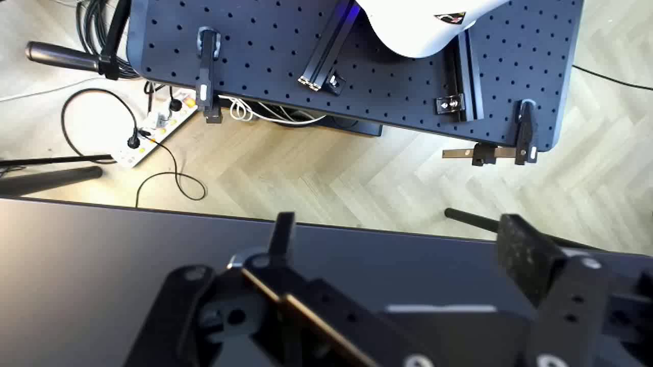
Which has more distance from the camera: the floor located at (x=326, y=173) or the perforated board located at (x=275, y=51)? The floor
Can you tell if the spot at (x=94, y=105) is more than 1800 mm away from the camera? No
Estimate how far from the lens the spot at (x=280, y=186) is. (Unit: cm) 128 cm
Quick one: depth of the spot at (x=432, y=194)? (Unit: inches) 56 in
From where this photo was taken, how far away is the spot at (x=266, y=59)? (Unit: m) 0.51 m
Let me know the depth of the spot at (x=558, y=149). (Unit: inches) 60 in
